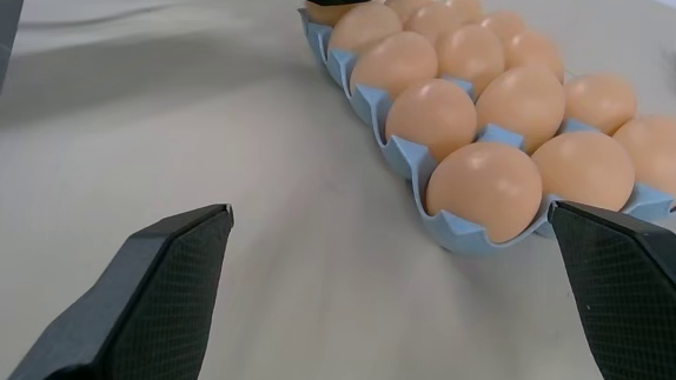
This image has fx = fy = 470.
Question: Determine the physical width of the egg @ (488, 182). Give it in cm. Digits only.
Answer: 4.0

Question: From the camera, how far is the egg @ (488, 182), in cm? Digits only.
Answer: 16.9

